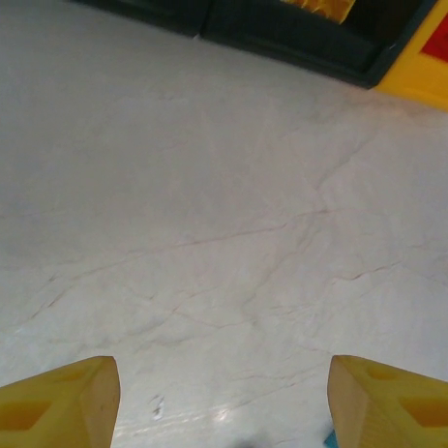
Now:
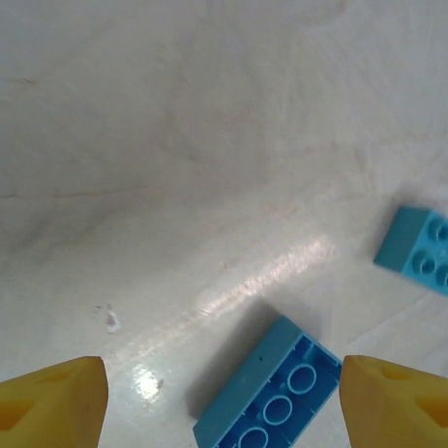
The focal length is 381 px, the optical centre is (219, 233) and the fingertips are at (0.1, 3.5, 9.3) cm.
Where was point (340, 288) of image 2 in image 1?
out of view
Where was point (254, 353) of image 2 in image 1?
out of view
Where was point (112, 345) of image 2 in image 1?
[148, 431]
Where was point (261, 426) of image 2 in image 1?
out of view
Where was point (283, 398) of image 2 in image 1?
out of view
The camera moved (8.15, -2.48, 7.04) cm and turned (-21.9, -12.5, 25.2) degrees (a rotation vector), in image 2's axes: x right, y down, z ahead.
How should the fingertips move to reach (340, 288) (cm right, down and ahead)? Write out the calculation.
In image 1: out of view, so can't triangulate
Depth by eye ≈ 17.9 cm
Right of the camera = (x - centre x) × depth / focal length = (340 - 219) × 17.9 / 381 = 5.7 cm
Down from the camera = (y - centre y) × depth / focal length = (288 - 233) × 17.9 / 381 = 2.6 cm
Offset = (right, down, depth) - fingertips = (5.7, 2.6, 17.9) - (0.1, 3.5, 9.3) = (5.6, -0.9, 8.6) cm
Would the fingertips close on that exact spot? no
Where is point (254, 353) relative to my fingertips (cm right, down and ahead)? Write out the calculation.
In image 1: out of view, so can't triangulate
Depth by eye ≈ 16.4 cm
Right of the camera = (x - centre x) × depth / focal length = (254 - 219) × 16.4 / 381 = 1.5 cm
Down from the camera = (y - centre y) × depth / focal length = (353 - 233) × 16.4 / 381 = 5.2 cm
Offset = (right, down, depth) - fingertips = (1.5, 5.2, 16.4) - (0.1, 3.5, 9.3) = (1.4, 1.7, 7.1) cm
Would the fingertips close on that exact spot? no
